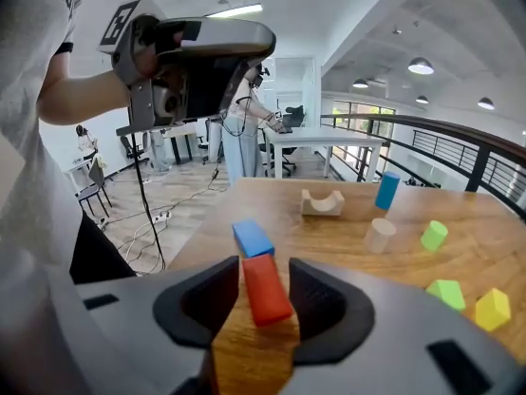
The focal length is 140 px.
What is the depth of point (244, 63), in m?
0.111
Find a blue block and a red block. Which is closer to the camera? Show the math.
Blue block: at (253, 236), depth ~ 16.0 cm
Red block: at (267, 290), depth ~ 9.7 cm
Compare the depths: 9.7 < 16.0
Closer: red block
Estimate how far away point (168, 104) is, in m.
0.118
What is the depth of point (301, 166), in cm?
272.4
